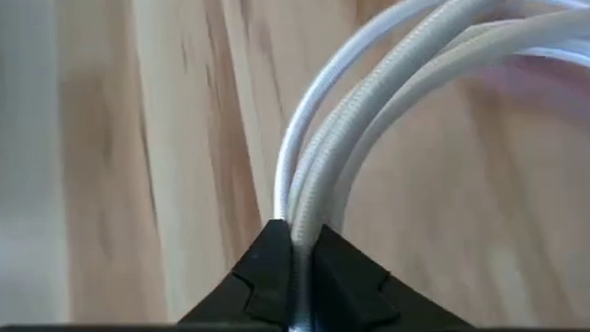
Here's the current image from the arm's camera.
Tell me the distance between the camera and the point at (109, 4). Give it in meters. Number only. 0.202
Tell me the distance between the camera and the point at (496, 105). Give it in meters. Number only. 0.164
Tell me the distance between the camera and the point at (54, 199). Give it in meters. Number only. 0.179
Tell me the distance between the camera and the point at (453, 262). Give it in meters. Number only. 0.151
